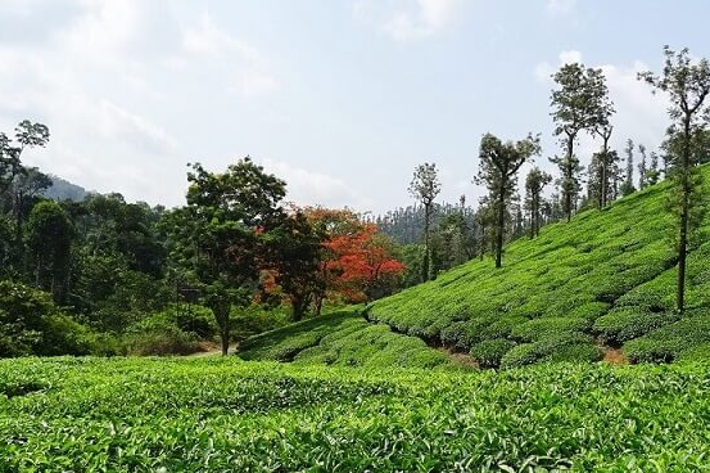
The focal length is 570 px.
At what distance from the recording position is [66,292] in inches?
1943

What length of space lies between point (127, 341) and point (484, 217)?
98.8 feet

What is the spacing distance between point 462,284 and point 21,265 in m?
39.0

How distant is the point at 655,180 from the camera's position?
66.3 m

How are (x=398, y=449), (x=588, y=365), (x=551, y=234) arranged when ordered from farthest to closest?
(x=551, y=234) → (x=588, y=365) → (x=398, y=449)

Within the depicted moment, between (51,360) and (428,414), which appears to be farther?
(51,360)

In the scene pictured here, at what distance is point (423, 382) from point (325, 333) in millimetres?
19575

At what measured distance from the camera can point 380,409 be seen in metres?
8.24

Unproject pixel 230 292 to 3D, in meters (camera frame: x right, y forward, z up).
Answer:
(-6.06, 28.43, -2.78)

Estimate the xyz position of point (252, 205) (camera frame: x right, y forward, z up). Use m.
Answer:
(-6.11, 35.13, 1.83)

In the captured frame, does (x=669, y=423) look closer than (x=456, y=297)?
Yes

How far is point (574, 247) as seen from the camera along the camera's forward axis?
34.6 meters

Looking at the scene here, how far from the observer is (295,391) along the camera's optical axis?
12.0 meters

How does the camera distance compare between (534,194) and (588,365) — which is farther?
(534,194)

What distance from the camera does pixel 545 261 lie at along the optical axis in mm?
32766

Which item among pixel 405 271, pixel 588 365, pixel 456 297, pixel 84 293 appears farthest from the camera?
pixel 405 271

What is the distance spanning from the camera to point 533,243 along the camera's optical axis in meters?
42.5

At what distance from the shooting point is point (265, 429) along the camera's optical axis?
6988 mm

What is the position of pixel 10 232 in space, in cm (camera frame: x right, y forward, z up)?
(-3029, 5295, 27)

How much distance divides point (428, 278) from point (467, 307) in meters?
31.3

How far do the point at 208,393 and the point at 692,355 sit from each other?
13.6 meters

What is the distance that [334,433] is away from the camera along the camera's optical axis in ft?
20.3

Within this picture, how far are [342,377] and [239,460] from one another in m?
9.08
